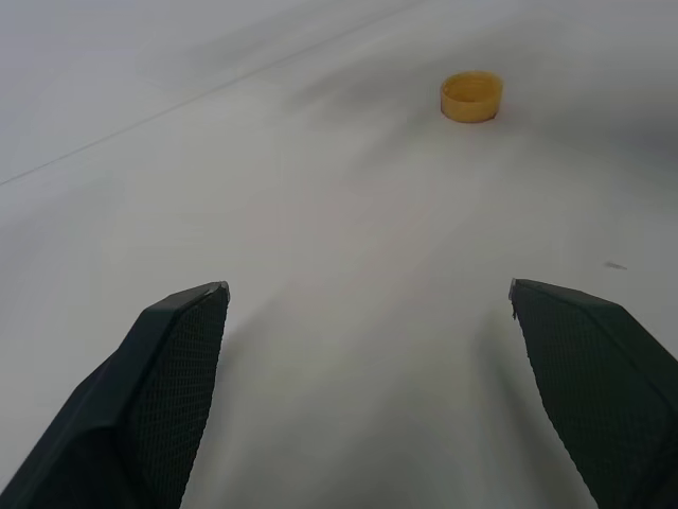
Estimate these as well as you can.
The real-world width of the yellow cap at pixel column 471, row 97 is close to 3 centimeters.
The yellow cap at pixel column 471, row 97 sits 21 centimeters from the camera.
